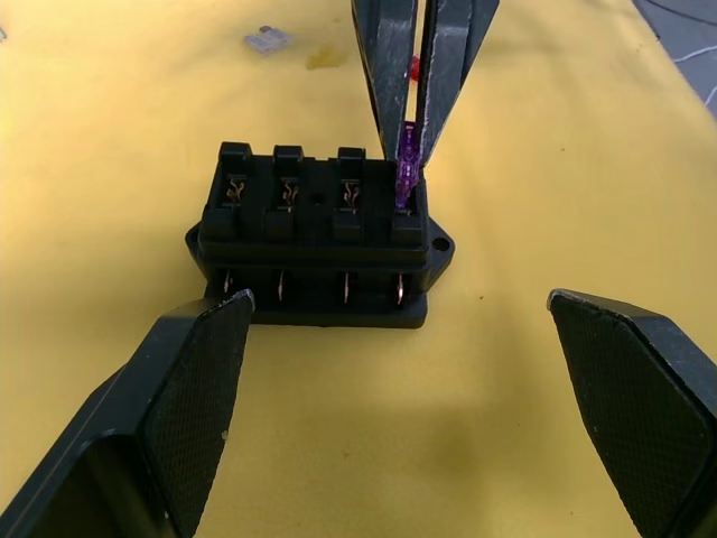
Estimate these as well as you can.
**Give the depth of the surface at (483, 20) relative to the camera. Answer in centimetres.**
About 9.9 cm.

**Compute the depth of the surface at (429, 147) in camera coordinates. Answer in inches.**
About 4.1 in.

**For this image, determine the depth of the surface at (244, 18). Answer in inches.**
About 8.0 in.

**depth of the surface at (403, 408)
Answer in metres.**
About 0.113 m.

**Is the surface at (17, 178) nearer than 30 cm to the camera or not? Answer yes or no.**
Yes.

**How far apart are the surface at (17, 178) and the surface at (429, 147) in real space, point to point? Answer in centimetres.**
About 14.0 cm.

